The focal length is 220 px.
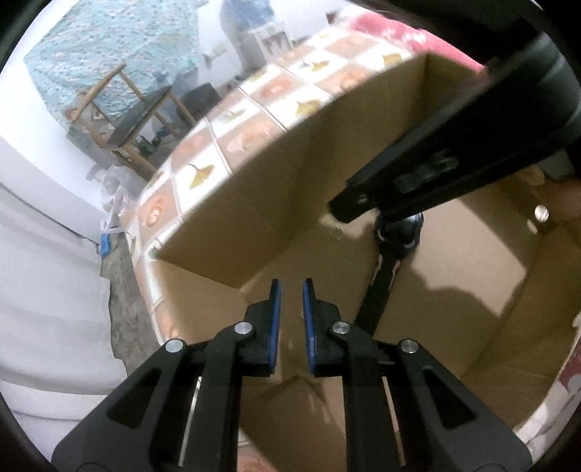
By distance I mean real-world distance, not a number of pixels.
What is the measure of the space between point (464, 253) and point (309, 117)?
0.180 metres

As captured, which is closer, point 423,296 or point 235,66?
point 423,296

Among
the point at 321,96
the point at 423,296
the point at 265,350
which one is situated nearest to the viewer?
the point at 265,350

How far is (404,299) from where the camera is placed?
16.8cm

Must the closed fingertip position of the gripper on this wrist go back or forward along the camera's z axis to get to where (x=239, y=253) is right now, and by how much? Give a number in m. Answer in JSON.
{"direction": "forward", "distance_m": 0.050}

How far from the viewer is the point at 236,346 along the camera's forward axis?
0.069m

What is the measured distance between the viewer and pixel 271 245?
0.202 m

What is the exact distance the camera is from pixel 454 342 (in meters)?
0.137

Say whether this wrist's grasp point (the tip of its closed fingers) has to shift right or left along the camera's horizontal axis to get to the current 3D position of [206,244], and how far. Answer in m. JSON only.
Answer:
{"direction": "left", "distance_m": 0.060}

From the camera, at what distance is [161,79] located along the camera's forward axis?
1.050 metres

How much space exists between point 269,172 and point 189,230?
0.212 feet

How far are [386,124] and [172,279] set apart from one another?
21.9cm

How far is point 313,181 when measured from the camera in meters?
0.178

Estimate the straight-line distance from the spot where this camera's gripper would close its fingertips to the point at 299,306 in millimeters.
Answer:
73

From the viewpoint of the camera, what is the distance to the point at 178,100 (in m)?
0.874

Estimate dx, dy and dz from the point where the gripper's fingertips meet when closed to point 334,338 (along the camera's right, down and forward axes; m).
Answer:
(0.015, 0.004, -0.059)

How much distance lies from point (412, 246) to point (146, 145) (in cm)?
170.8

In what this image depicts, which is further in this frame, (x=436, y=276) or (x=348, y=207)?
(x=436, y=276)

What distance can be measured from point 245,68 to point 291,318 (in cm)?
182.5

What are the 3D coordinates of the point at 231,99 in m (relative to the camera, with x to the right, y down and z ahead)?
(-0.128, -0.275, 0.397)

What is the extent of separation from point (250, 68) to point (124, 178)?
4.046ft

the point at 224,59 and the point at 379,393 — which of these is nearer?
the point at 379,393

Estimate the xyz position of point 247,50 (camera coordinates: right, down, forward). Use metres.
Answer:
(-0.328, -1.318, 1.205)

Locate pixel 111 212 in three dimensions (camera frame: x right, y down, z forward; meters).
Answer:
(-1.033, -0.104, 0.963)

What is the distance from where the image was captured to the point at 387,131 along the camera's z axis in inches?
7.44

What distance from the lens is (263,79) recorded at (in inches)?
15.00

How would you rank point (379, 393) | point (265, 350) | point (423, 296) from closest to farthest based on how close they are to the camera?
point (379, 393), point (265, 350), point (423, 296)
